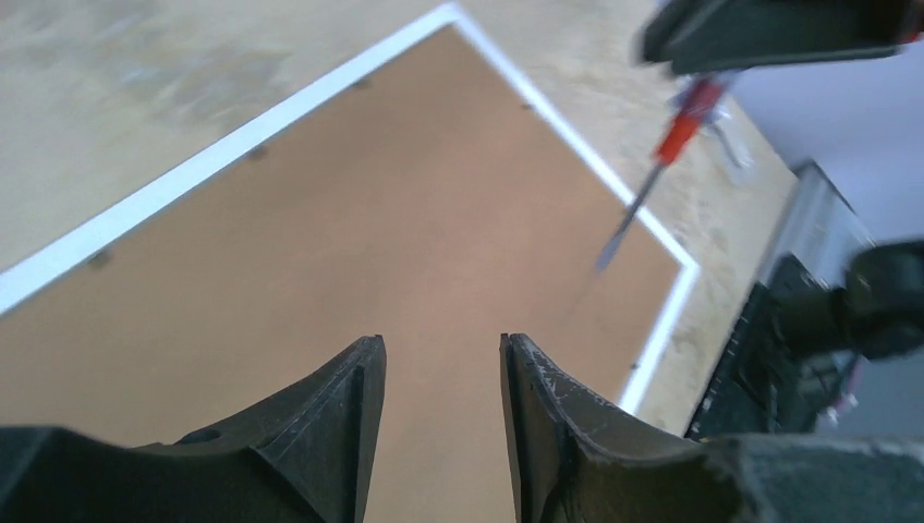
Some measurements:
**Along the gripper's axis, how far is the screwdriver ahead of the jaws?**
roughly 102 mm

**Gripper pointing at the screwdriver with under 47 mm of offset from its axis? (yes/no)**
no

